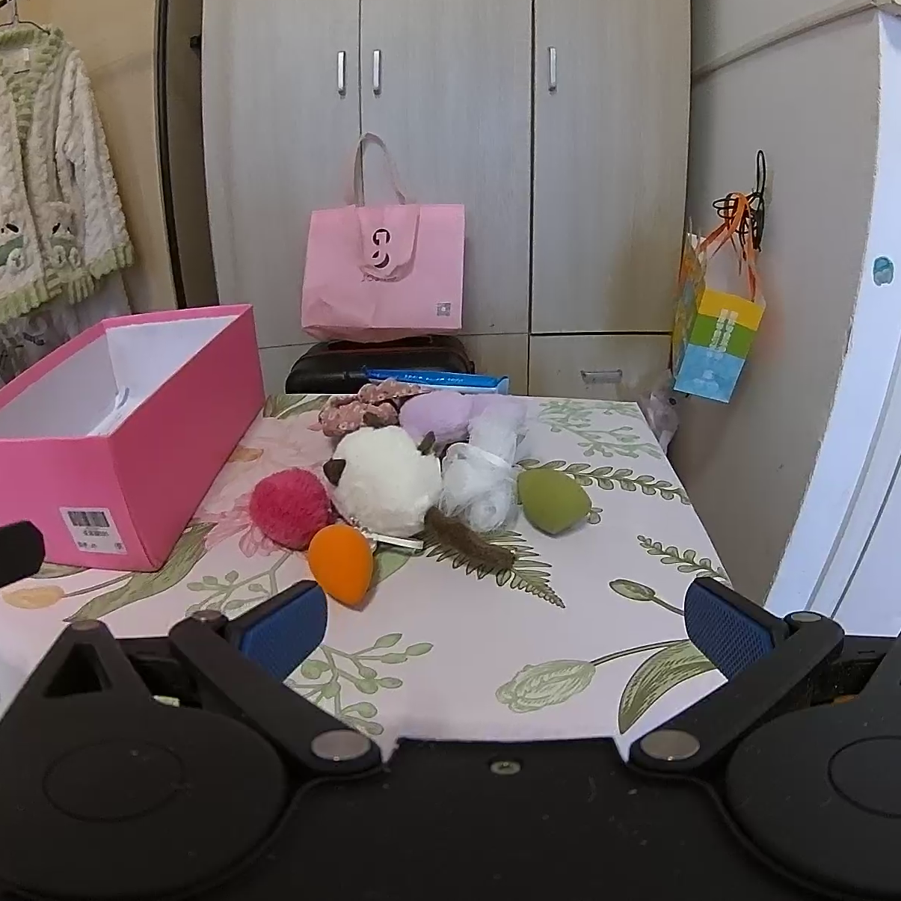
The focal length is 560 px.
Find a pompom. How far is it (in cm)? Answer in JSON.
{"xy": [291, 507], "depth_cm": 35.3}
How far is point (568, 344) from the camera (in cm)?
124.6
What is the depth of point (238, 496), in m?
0.415
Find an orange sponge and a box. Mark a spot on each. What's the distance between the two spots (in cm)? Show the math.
Orange sponge: at (340, 563), depth ~ 31.6 cm
Box: at (114, 483), depth ~ 28.6 cm
Offset in the image plane ~ 15.3 cm
Depth offset = 31.6 - 28.6 = 3.0 cm
Distance = sqrt(offset in the image plane**2 + depth offset**2) = sqrt(15.3**2 + 3.0**2) = 15.6 cm
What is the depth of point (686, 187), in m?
1.076
